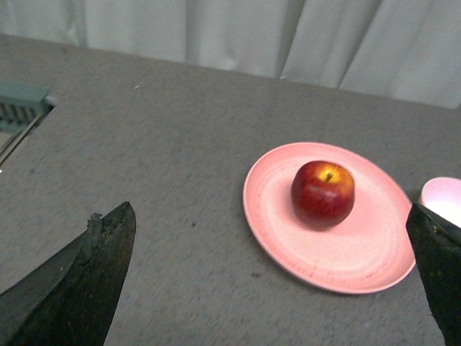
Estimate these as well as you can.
- Quick one, camera's view: which side of the apple is closer to the gripper, left or right?
= left
- From the camera's view, if a tape measure were pulled out from the gripper to reach the apple, which way would it extend, right or left?
= right
